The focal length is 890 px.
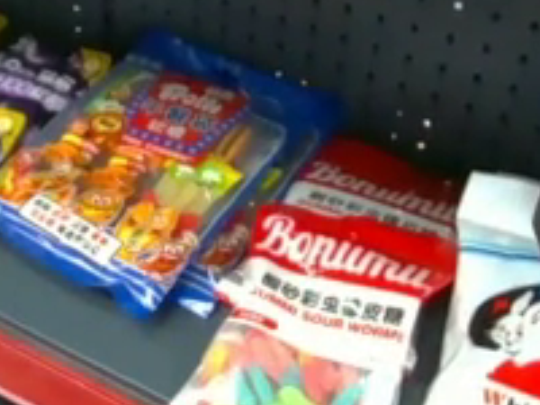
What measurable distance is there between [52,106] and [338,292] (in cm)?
28.9

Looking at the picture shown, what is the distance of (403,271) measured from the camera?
0.55 meters

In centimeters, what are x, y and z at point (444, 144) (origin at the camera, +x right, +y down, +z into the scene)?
(12.6, -4.2, 69.8)

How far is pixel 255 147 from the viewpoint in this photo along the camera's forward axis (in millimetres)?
649

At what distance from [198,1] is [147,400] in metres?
0.34

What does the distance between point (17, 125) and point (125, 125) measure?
9.0 centimetres

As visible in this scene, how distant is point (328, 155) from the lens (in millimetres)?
695

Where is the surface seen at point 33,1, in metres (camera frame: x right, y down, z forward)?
(-0.214, -0.182, 0.789)

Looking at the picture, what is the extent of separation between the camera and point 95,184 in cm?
60.3

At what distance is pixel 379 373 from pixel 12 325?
0.23 m

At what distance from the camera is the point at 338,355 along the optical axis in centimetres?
52.0

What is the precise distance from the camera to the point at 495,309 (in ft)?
1.75

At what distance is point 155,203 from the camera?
59.6 centimetres

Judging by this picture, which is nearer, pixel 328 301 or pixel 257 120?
pixel 328 301

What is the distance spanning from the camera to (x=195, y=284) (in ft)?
1.89

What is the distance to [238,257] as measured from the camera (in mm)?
601

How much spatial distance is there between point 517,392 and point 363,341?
0.09m

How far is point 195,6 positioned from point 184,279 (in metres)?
0.25

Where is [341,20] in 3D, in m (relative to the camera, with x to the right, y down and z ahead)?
(0.049, -0.131, 0.669)
